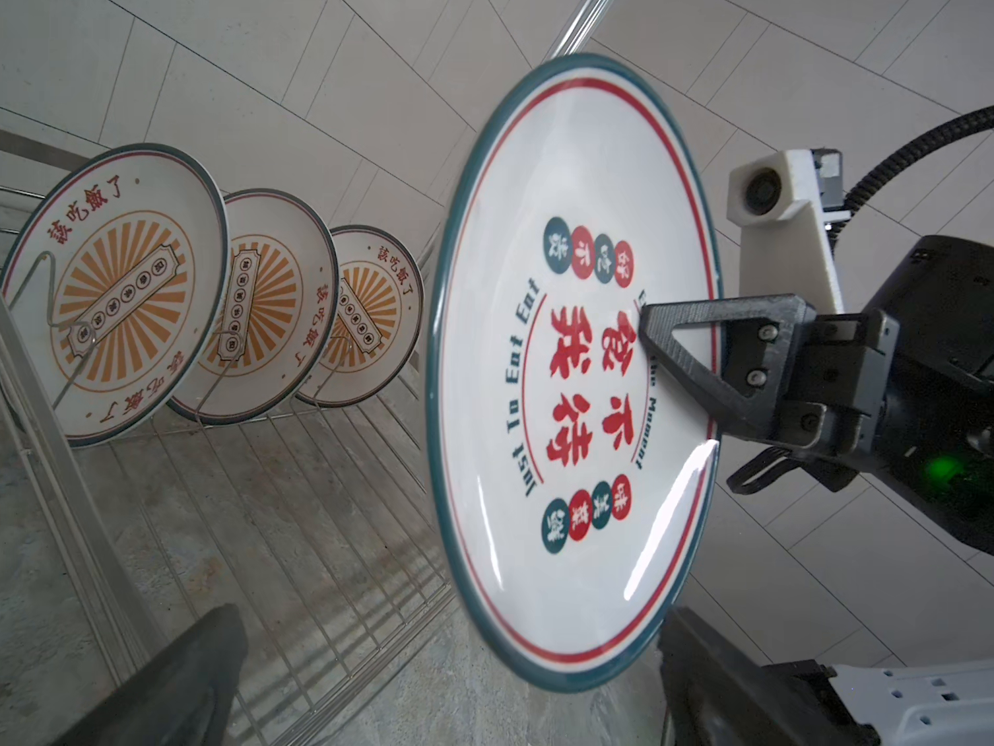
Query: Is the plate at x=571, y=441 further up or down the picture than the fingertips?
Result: up
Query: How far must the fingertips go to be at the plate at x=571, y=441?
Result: 89 mm
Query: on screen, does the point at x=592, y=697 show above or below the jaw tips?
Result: below
